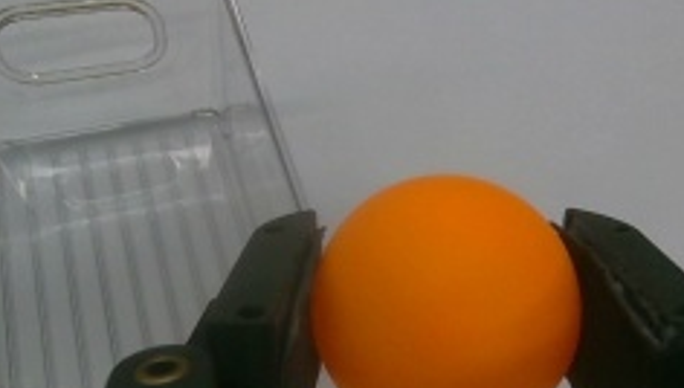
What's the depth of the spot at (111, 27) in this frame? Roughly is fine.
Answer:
0.29 meters.
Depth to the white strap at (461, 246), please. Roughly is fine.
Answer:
No white strap in this image.
